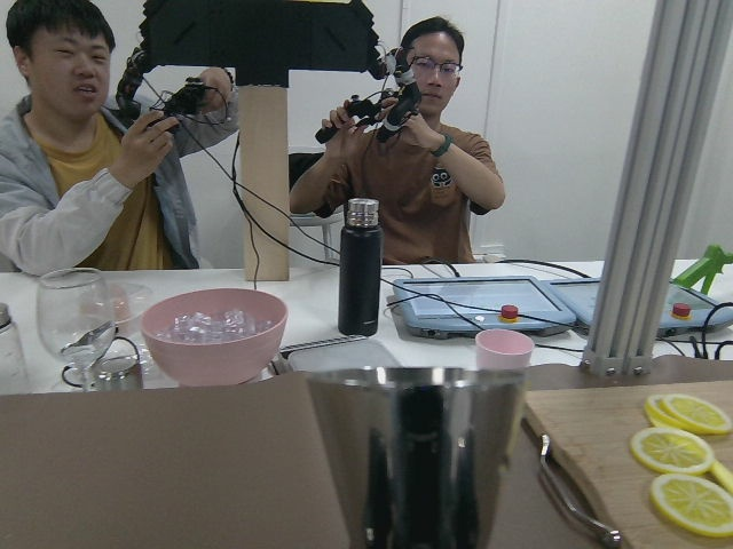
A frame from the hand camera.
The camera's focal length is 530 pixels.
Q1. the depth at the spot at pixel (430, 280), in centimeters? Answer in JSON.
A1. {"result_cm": 106.8}

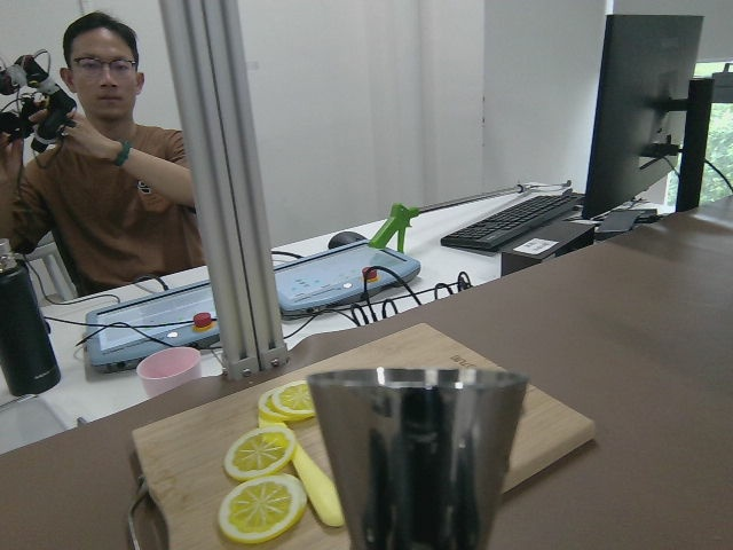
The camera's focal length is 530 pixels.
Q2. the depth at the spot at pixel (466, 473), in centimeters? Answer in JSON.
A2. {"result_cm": 12.8}

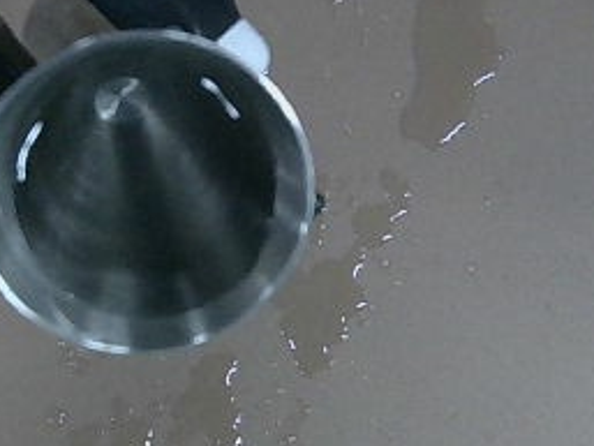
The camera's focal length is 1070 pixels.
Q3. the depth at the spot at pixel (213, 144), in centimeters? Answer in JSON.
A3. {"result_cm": 16.3}

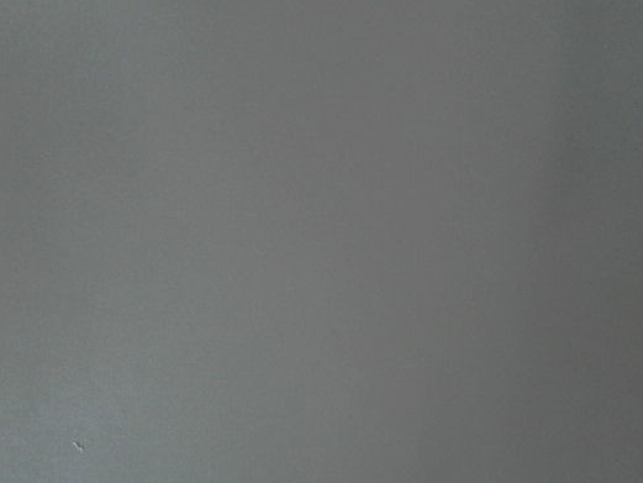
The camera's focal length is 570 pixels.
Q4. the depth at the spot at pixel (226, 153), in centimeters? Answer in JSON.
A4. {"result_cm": 34.4}

